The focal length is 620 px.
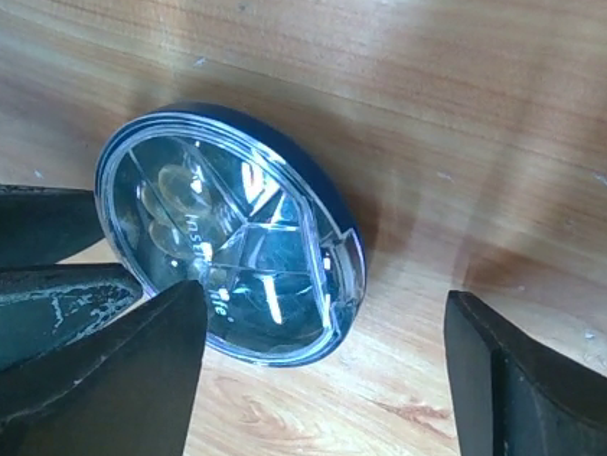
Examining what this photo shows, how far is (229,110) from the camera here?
149mm

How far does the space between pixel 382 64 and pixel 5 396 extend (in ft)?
0.291

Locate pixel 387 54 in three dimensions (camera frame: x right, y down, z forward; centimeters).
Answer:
(1.7, -3.5, 12.4)

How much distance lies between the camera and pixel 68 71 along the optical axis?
0.173m

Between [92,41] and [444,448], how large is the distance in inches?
5.98

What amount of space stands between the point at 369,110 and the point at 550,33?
1.60 inches

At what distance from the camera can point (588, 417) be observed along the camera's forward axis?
0.070 meters

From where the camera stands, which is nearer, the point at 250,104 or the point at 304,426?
the point at 250,104

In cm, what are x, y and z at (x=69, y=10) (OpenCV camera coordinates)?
(-5.9, -5.5, 16.0)

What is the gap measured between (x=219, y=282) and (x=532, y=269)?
7.9 centimetres

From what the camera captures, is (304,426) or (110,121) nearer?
(110,121)

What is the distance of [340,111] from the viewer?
137 millimetres

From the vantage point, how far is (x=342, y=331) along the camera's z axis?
154mm

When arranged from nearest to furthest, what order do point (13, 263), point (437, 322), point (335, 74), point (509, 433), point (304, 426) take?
point (509, 433), point (335, 74), point (437, 322), point (13, 263), point (304, 426)

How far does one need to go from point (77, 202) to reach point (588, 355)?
0.466 feet

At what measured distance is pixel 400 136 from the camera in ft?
0.437

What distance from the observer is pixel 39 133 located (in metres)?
0.195

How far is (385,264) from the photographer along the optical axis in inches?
6.13

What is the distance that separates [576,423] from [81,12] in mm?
147

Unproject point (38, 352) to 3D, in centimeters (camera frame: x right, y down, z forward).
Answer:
(-6.8, 3.2, 16.5)

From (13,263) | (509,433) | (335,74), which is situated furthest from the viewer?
(13,263)

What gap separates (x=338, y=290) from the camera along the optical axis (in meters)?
0.147

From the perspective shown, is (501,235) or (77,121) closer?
(501,235)
